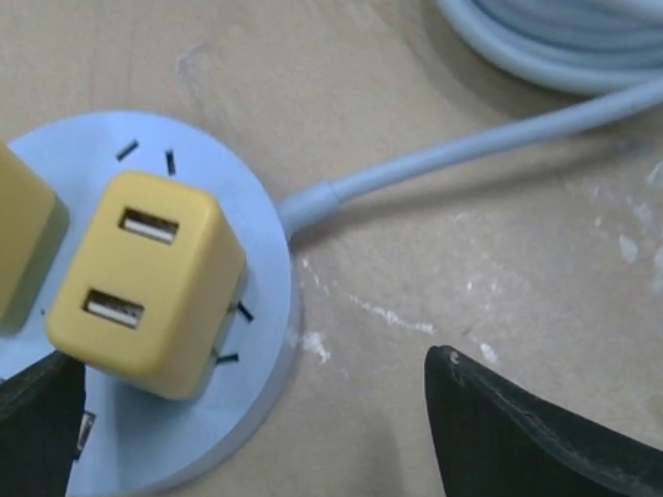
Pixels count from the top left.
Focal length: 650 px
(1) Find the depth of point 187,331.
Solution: approximately 129 millimetres
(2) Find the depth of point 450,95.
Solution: approximately 219 millimetres
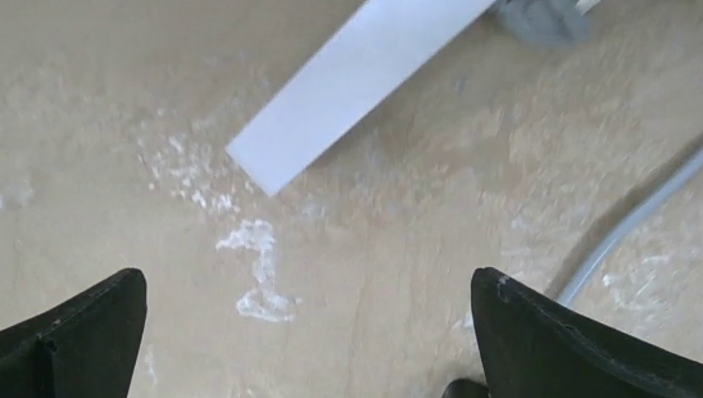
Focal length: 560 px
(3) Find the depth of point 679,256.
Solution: approximately 282 millimetres
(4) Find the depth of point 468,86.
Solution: approximately 279 millimetres
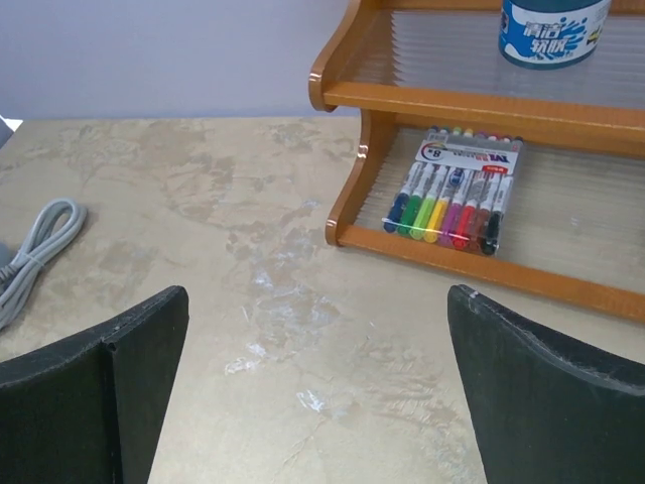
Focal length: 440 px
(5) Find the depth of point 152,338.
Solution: approximately 119 millimetres
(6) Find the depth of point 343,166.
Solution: approximately 504 millimetres
